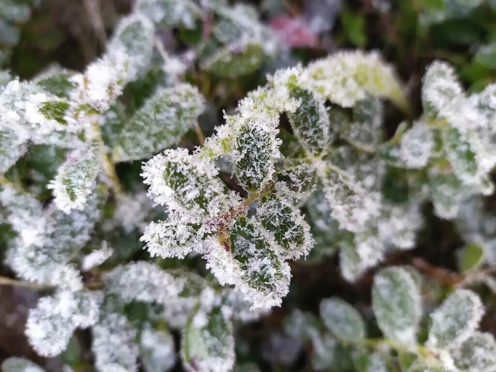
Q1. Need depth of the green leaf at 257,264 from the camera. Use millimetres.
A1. 143 mm

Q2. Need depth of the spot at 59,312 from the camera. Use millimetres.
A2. 165 mm

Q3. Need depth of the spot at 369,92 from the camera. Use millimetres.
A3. 187 mm

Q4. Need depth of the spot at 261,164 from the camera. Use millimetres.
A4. 147 mm

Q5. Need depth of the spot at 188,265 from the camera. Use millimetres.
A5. 180 mm

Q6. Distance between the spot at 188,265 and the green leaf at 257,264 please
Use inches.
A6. 1.6 in

